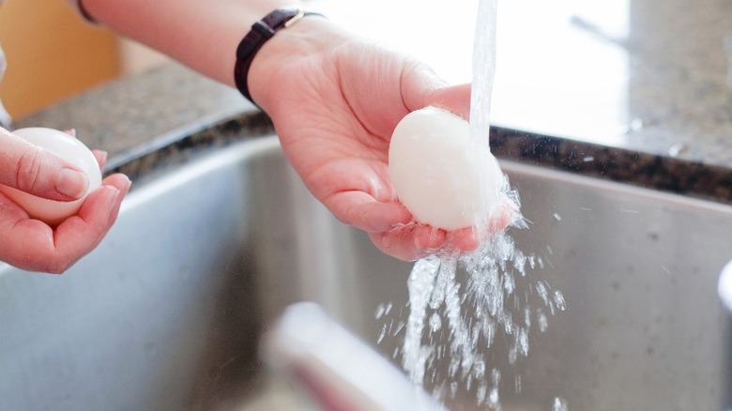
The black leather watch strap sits 656 mm from the camera.
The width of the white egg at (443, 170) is 45 mm.
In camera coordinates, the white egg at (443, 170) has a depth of 544 mm.
